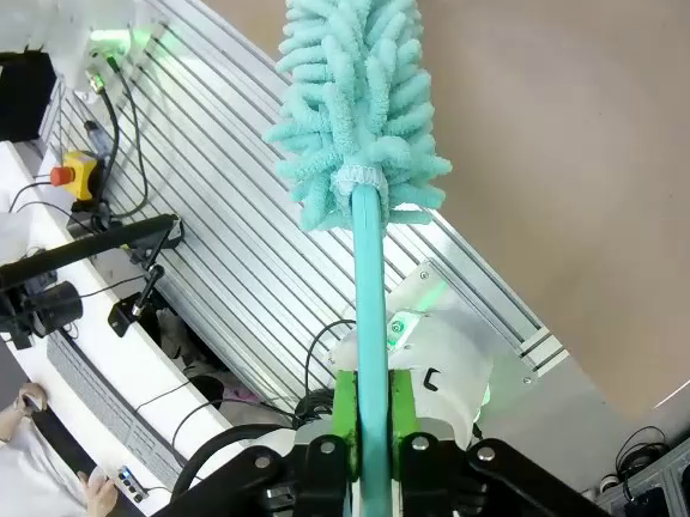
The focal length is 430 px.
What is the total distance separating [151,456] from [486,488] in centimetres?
88.1

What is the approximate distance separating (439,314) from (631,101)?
0.369 m

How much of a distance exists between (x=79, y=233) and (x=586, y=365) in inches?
34.72

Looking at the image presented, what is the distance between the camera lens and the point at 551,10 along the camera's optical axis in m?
0.316

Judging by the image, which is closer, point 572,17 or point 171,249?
point 572,17

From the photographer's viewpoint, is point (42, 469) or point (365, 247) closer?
point (365, 247)

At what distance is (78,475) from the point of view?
103.2cm

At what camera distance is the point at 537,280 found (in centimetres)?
39.4

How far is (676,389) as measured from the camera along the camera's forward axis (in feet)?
1.197

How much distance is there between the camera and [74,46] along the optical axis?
555 mm

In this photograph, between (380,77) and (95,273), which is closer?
(380,77)

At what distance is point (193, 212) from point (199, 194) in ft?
0.114

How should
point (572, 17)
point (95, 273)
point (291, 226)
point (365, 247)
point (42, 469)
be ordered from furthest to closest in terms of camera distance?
point (42, 469), point (95, 273), point (291, 226), point (572, 17), point (365, 247)

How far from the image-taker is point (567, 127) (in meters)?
0.345

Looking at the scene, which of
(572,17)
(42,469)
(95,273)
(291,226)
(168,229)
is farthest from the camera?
(42,469)

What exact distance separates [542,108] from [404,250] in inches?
11.18

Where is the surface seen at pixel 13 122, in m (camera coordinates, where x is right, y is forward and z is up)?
(-1.656, 1.632, 0.690)

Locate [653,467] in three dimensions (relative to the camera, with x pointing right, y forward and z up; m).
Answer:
(1.041, 1.067, -0.699)

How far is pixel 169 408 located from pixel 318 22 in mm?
728

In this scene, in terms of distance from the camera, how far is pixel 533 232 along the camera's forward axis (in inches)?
15.12

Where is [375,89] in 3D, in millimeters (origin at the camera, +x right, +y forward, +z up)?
(10, 142, 59)

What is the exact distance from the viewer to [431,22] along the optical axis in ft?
1.183

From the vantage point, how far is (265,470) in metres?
0.096
